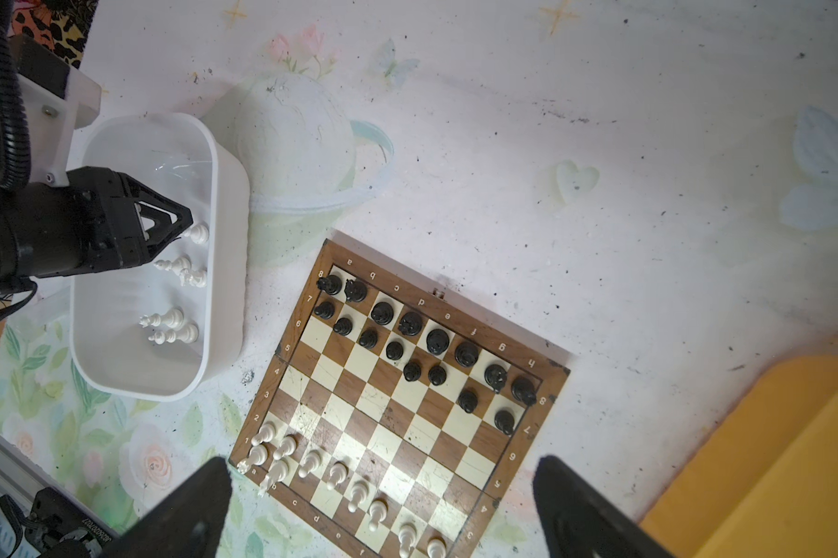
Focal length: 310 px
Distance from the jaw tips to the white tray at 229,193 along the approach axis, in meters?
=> 0.244 meters
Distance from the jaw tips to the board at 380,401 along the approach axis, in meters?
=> 0.154 meters
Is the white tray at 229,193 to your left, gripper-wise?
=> Yes
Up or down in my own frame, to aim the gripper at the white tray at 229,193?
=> Up
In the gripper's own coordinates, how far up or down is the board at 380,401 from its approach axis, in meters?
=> Down by 0.124 meters
